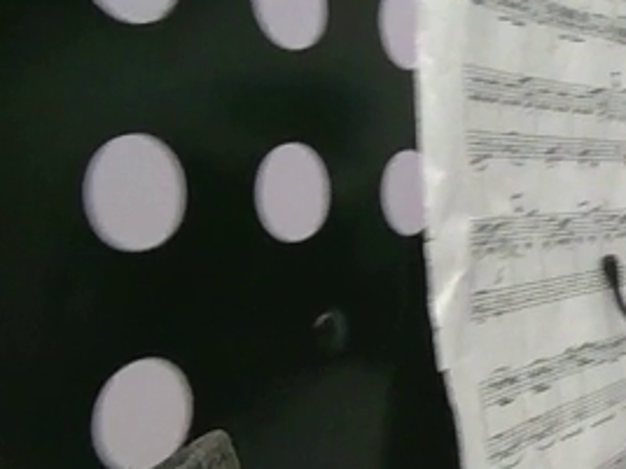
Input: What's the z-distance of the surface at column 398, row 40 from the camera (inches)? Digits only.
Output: 9.9
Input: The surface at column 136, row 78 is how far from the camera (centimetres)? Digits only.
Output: 19.5
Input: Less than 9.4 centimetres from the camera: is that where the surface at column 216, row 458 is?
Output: No
